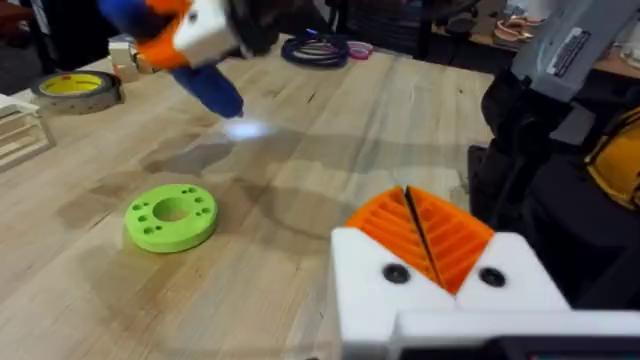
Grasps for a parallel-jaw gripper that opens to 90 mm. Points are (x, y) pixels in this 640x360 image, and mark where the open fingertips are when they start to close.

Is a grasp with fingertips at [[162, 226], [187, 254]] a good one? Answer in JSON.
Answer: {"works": false, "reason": "finger_hits_object"}

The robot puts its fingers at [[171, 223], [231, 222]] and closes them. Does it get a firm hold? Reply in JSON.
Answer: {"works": true}

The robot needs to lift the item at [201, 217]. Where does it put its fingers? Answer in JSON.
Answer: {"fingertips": [[174, 219], [228, 219]]}

